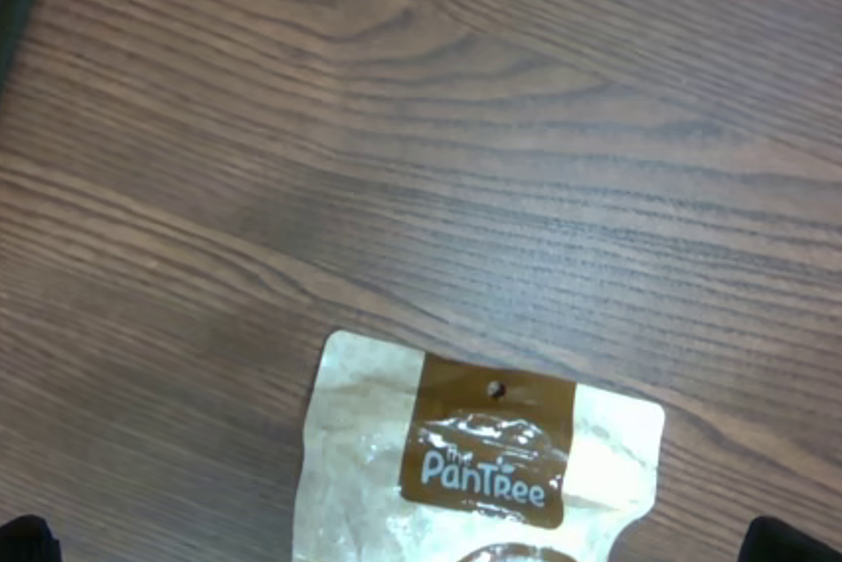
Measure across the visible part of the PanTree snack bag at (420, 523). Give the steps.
Physical size ≈ 13.9 cm
Opposite edges: (297, 505), (610, 552)
Size in pixels = √((610 − 297)² + (552 − 505)²) = 317 px
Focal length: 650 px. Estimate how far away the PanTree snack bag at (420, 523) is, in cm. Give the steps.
Distance = focal length × physical size / size in pixels = 650 × 13.9 / 317 = 28.5 cm
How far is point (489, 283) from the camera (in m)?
0.288
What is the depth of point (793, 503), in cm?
29.1
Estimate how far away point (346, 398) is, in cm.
28.0
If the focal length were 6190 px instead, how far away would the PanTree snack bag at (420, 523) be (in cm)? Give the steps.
Distance = focal length × physical size / size in pixels = 6190 × 13.9 / 317 = 271.4 cm
